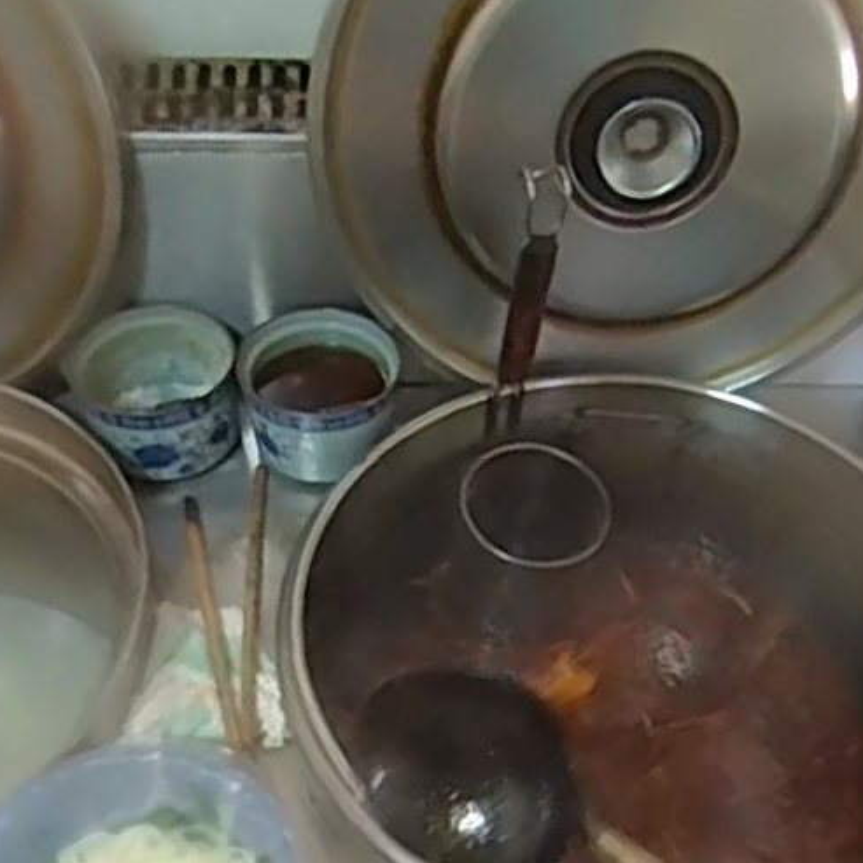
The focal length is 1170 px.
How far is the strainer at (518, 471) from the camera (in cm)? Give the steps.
Edges: (523, 172), (575, 567)
True size ~ 28.8 cm
Size in the image = sqrt((575 - 523)**2 + (567 - 172)**2) = 398 px
Depth = focal length * true size / size in the image = 1170 * 28.8 / 398 = 84.7 cm
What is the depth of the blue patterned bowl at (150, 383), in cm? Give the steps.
Edges: (157, 304), (158, 486)
True size ~ 13.9 cm
Size in the image = sqrt((158 - 157)**2 + (486 - 304)**2) = 182 px
Depth = focal length * true size / size in the image = 1170 * 13.9 / 182 = 89.4 cm
